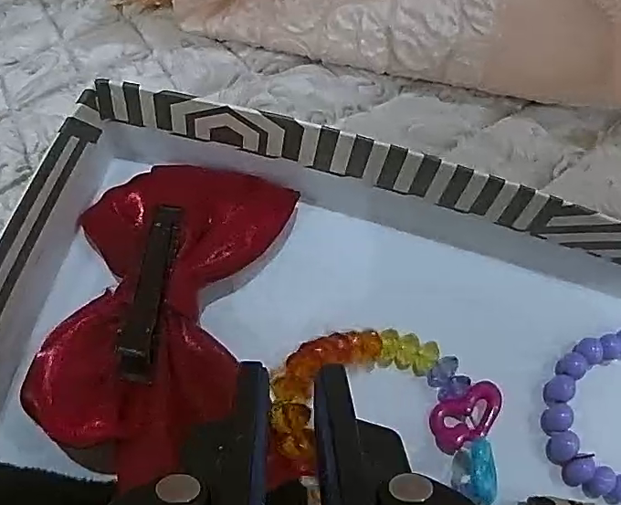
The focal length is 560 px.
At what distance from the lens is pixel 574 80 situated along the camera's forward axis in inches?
8.32

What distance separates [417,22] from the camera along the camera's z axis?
20.8 cm

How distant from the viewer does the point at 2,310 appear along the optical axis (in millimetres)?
136

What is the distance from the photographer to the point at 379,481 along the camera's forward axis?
0.268 feet

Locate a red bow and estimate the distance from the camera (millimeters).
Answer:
(203, 236), 159 millimeters

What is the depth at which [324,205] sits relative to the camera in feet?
0.605

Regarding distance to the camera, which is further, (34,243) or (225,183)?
(225,183)

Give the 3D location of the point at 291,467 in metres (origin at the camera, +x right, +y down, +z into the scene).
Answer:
(-0.004, 0.052, 0.130)

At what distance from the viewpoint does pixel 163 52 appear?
22.5cm

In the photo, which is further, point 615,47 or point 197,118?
point 615,47

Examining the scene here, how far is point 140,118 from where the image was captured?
0.169 meters

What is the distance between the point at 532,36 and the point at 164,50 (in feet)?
0.503

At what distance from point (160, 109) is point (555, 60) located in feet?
0.511

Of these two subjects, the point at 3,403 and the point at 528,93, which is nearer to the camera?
the point at 3,403

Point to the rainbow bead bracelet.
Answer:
(358, 351)

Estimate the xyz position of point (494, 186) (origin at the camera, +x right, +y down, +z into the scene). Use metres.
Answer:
(0.055, -0.020, 0.162)

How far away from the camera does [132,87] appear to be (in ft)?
0.523

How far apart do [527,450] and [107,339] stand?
0.417 ft
